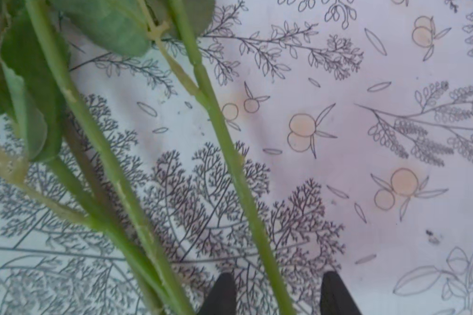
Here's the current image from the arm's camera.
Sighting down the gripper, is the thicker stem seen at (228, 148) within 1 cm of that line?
no
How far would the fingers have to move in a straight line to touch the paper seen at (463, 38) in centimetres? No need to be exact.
13 cm
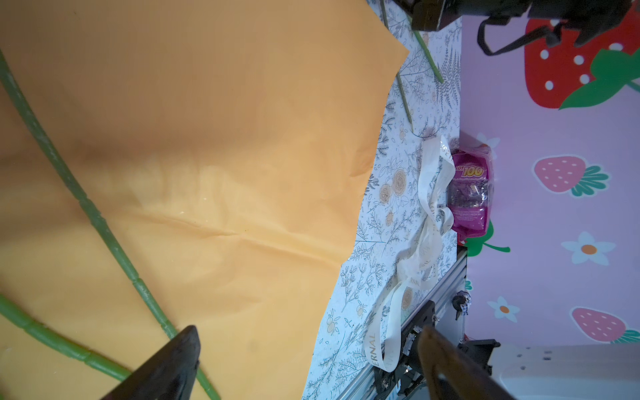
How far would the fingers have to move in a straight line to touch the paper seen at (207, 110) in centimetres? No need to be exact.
16 cm
